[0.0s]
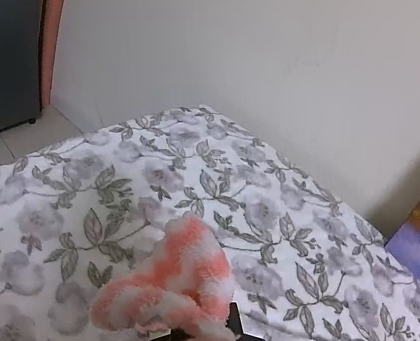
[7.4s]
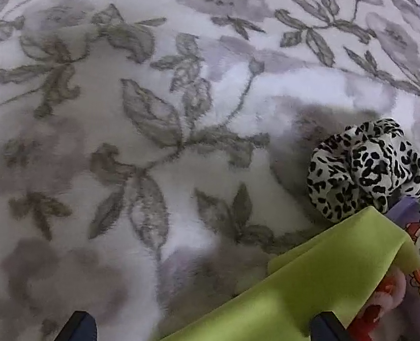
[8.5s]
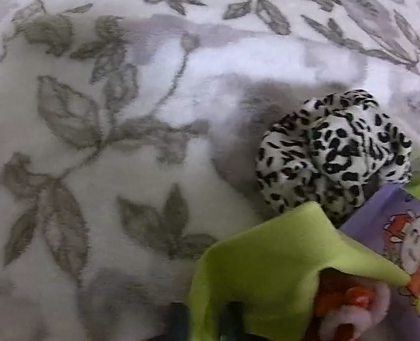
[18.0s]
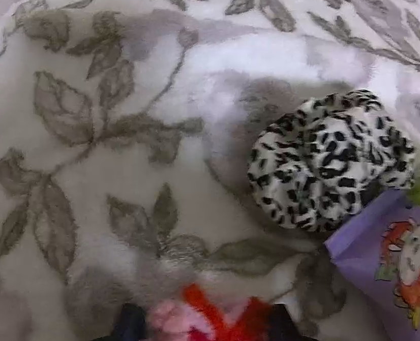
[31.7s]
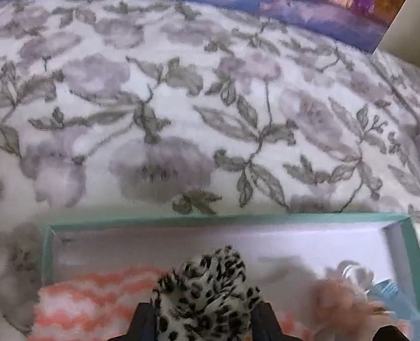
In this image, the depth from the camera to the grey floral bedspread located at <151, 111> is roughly 259mm.
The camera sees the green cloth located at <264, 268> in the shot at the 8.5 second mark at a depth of 97mm.
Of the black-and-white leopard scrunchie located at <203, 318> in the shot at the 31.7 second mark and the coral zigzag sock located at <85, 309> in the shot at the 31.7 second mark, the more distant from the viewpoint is the coral zigzag sock.
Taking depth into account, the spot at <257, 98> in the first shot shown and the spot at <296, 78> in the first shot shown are 103mm apart.
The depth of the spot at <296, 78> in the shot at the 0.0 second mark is 594mm.
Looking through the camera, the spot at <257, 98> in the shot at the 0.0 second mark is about 665mm away.
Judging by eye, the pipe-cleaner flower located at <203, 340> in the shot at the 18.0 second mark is 100mm from the camera.
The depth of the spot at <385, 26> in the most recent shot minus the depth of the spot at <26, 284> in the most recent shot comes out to 205mm.
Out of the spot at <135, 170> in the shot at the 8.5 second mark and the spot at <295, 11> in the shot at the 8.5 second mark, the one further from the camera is the spot at <295, 11> in the shot at the 8.5 second mark.
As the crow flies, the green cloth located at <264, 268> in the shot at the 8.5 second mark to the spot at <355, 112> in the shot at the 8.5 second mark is 73mm.
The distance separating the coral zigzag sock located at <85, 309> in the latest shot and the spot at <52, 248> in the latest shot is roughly 48mm.
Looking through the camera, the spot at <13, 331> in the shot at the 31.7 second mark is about 153mm away.
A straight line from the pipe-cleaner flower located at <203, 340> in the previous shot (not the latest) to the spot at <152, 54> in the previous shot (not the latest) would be 136mm long.
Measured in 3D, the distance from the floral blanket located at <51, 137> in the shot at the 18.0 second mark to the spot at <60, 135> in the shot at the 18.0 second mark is 5mm.
